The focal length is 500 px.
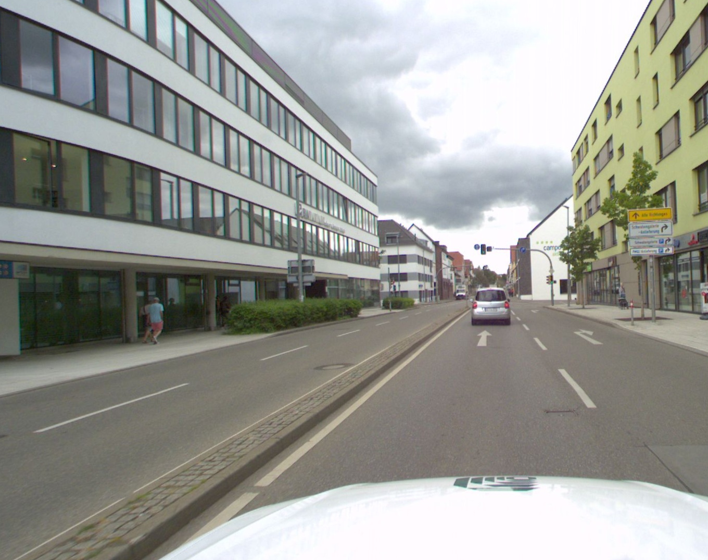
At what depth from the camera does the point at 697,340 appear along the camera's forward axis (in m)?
11.7

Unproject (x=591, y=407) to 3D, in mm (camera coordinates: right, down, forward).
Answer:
(2988, 1609, 5869)

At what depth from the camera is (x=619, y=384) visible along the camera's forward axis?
7.17 metres

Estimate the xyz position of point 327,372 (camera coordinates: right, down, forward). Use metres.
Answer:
(-0.40, 1.75, 10.09)

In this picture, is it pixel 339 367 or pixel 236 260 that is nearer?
pixel 339 367

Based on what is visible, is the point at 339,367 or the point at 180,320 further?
the point at 180,320

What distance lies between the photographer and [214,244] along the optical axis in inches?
1081

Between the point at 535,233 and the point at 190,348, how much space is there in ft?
212

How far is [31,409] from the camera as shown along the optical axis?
9.32 m

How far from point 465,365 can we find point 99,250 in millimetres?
12933

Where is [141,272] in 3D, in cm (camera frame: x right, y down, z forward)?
(-861, -30, 2493)

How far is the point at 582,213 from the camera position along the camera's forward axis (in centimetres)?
4447

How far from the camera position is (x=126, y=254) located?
756 inches

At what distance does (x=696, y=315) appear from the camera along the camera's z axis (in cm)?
1871

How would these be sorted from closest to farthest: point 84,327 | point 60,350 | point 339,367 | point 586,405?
1. point 586,405
2. point 339,367
3. point 60,350
4. point 84,327

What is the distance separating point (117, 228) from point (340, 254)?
26.3 metres

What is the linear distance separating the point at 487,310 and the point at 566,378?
11.9 m

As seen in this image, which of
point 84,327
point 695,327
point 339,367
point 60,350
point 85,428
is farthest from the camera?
point 84,327

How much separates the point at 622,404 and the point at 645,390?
38.9 inches

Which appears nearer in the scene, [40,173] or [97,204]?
[97,204]

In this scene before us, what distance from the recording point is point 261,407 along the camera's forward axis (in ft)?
24.3

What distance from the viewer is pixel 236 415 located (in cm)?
708

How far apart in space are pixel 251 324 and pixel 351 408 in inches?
683
